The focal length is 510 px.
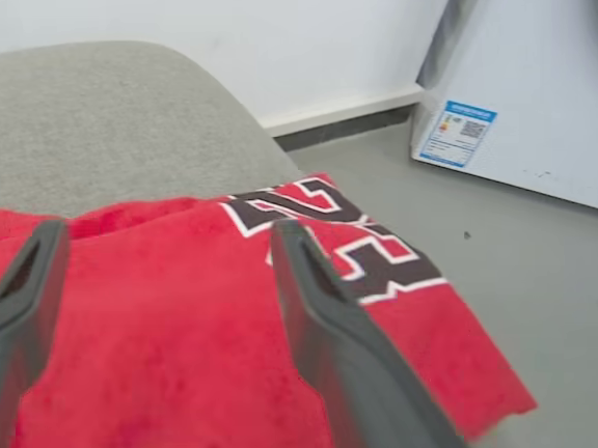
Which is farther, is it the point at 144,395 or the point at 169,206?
the point at 169,206

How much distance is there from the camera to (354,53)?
2.721 feet

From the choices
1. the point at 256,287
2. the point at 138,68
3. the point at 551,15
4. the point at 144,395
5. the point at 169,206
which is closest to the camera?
the point at 144,395

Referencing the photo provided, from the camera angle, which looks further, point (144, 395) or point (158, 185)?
point (158, 185)

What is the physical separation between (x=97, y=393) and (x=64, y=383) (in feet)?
0.04

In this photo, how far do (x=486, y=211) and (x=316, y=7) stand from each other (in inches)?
15.84

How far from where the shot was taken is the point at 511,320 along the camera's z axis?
72.8 cm

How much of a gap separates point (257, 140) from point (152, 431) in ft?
0.75

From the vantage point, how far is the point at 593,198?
881mm

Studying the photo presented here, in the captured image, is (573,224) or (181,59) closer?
(181,59)

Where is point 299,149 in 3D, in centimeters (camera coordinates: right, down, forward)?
(-0.2, -12.6, 88.6)

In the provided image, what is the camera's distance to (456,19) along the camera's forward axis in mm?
868

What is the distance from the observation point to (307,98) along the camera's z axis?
83.9 centimetres

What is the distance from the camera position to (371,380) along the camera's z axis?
3.09 inches

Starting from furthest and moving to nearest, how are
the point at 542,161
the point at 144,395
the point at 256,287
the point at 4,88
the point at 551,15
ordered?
the point at 542,161 → the point at 551,15 → the point at 4,88 → the point at 256,287 → the point at 144,395

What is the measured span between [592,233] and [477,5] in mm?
386

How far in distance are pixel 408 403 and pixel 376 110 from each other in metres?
0.89

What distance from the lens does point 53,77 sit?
0.33 meters

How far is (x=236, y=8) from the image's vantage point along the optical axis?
2.122ft

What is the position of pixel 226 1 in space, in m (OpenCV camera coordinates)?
(-0.089, -0.282, 0.631)

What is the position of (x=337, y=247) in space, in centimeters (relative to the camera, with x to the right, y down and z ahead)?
(1.6, 1.0, 24.4)

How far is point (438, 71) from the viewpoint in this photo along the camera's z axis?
903mm

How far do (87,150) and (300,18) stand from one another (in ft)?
1.70
